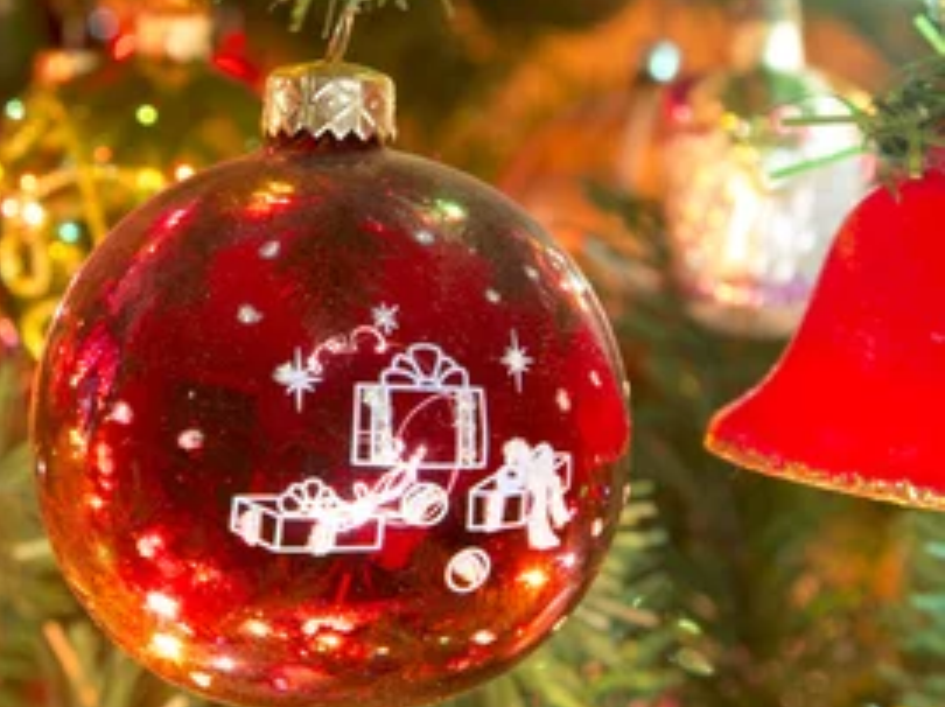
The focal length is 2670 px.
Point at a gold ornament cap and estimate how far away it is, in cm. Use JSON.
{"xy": [330, 103], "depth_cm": 27.4}
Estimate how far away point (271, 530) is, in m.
0.253
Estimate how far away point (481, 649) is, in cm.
26.2
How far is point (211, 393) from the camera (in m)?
0.256
